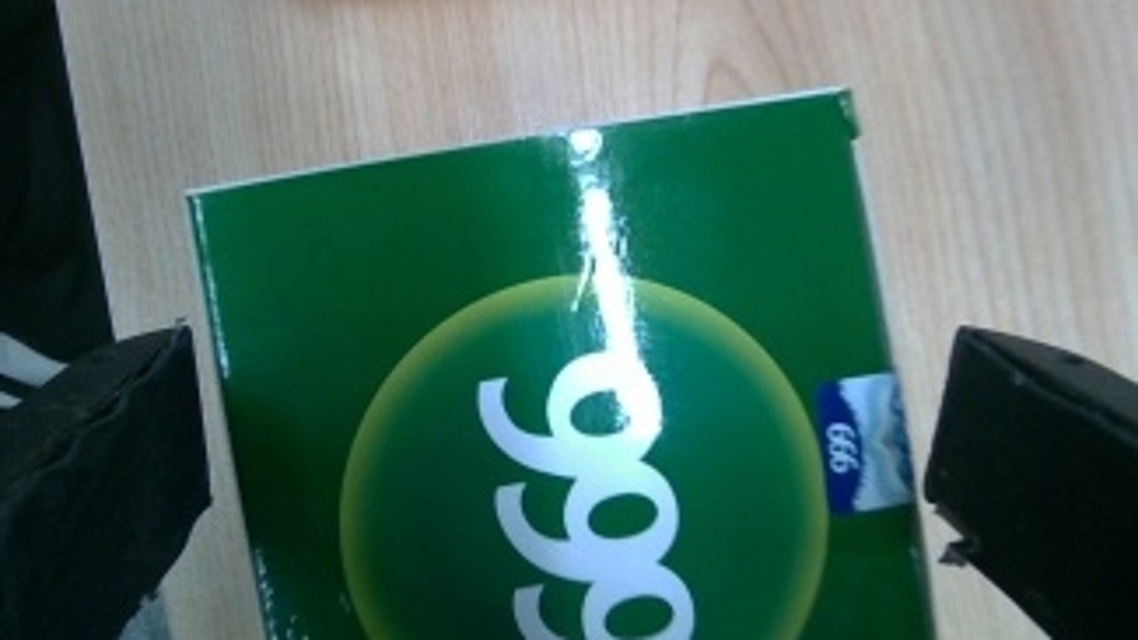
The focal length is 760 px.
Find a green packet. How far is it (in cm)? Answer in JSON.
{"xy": [544, 326], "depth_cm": 8.4}
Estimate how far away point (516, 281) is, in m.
0.085
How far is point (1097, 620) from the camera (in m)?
0.068
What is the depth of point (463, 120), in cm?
16.1
